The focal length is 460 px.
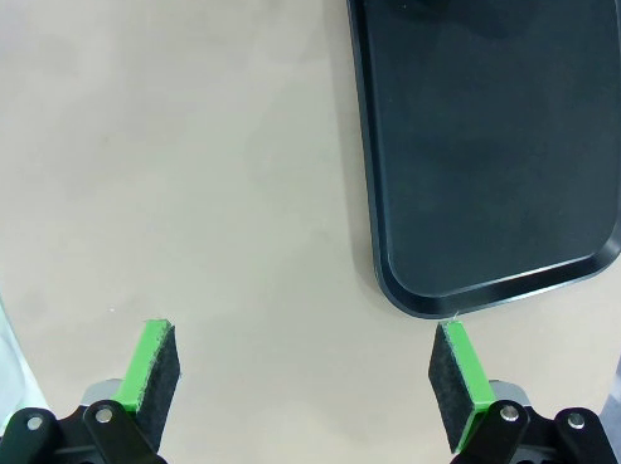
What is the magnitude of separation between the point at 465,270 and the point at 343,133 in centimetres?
15.0

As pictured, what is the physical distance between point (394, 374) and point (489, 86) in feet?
0.821

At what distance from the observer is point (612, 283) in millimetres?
396

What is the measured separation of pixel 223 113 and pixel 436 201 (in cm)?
16.6

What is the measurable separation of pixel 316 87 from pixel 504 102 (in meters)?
0.144

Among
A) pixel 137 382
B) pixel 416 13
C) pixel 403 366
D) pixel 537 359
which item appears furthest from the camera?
pixel 537 359

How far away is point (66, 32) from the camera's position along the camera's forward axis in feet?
0.839

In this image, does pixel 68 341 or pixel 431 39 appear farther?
pixel 68 341

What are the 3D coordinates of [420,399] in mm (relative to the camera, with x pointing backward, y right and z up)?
(-396, 102, -156)

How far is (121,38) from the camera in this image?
10.40 inches

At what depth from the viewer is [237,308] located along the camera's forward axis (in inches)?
13.28

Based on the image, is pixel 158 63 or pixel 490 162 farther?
pixel 490 162

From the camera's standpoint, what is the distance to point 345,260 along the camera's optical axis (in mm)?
338

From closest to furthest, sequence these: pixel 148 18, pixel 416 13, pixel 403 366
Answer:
pixel 148 18
pixel 416 13
pixel 403 366

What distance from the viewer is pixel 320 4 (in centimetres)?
27.7

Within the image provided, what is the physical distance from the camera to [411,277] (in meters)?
0.347

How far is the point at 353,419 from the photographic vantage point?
1.284 feet

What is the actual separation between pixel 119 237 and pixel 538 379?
41.8 cm

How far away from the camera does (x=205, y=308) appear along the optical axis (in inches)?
13.15

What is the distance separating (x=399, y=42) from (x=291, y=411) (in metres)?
0.310

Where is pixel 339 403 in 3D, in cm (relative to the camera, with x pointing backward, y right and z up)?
(-38.2, 2.5, -15.1)

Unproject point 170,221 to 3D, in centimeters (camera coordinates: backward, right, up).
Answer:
(-30.9, -9.8, 0.7)

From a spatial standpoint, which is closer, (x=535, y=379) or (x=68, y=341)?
(x=68, y=341)
